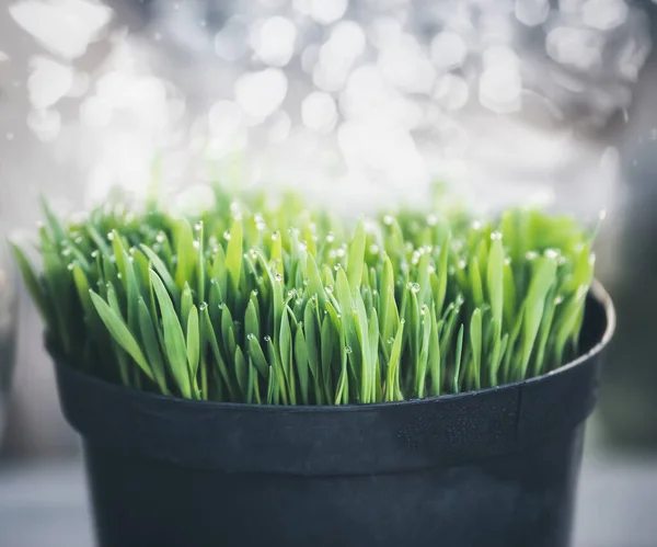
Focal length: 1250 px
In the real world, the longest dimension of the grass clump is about 124mm.
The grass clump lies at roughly 265mm from the camera.
